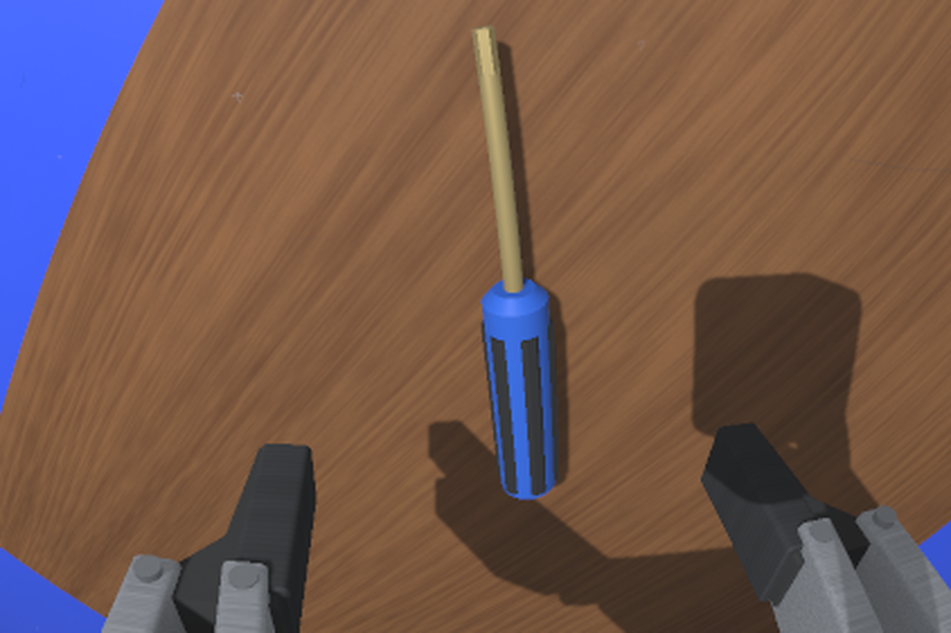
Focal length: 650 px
left/right distance from the fingertips to point (713, 145)
I need it in centimeters.
Right 5.0 cm
Point (366, 248) sits on which side of the fingers, left or right?
Left
My camera shows the screwdriver; should I move up or down in this frame to point straight at it?
Up
how far forward must the claw go to be level with the screwdriver
I need it in centimeters.
3.8 cm
Along the approach axis, how far is point (366, 248) ahead of the jaws? I need it in centimeters.
6.1 cm
